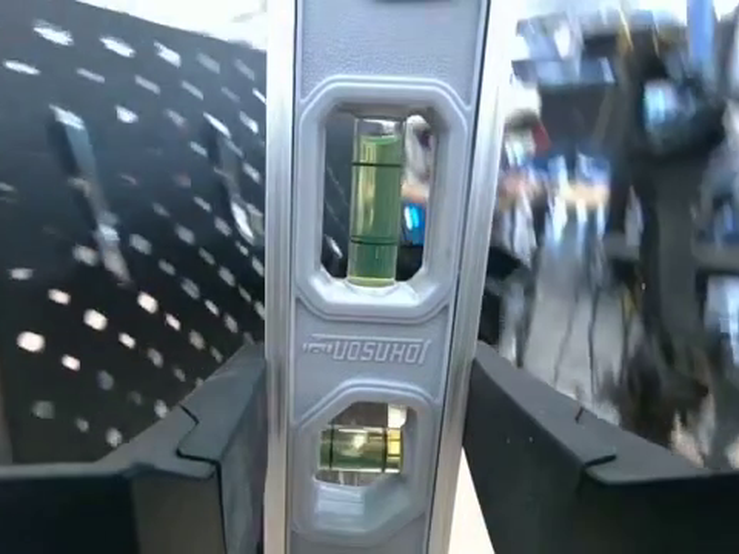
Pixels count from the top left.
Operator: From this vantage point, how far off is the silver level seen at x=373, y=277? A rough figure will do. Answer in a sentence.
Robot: The range from the camera to the silver level seen at x=373, y=277 is 0.10 m.
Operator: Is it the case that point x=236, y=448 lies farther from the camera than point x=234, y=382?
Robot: no
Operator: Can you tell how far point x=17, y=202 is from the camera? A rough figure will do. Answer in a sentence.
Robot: Looking through the camera, point x=17, y=202 is about 0.16 m away.
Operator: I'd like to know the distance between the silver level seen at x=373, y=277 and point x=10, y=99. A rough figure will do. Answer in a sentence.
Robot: Going straight from the silver level seen at x=373, y=277 to point x=10, y=99 covers 0.14 m.
